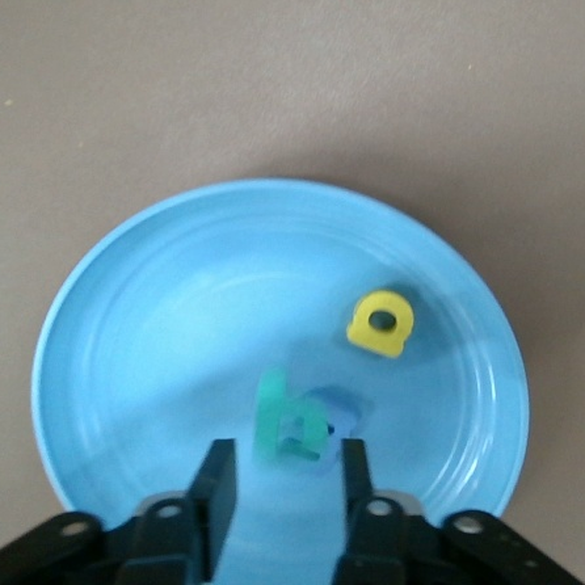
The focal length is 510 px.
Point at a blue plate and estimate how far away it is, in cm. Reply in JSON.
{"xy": [231, 282], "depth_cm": 20.5}
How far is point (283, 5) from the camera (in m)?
0.186
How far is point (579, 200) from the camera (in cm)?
20.0
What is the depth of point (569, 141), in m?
0.194
